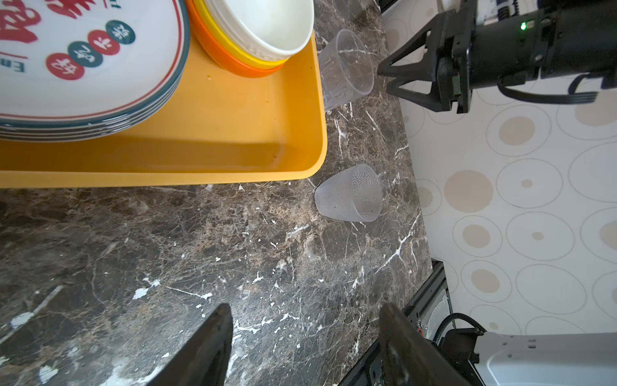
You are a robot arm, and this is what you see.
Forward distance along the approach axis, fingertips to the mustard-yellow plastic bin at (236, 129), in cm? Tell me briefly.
The mustard-yellow plastic bin: 20.6 cm.
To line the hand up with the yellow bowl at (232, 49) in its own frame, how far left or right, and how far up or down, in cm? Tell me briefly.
Move 6.5 cm to the left and 10.9 cm up.
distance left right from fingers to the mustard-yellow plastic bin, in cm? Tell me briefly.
Looks like 8.1 cm to the left.
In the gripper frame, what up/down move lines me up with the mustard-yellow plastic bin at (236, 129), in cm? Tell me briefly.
Shift 3.5 cm up.
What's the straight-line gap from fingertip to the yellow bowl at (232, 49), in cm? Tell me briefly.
roughly 21.4 cm
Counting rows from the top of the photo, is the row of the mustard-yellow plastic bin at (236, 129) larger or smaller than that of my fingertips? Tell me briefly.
The row number is smaller for the mustard-yellow plastic bin at (236, 129).
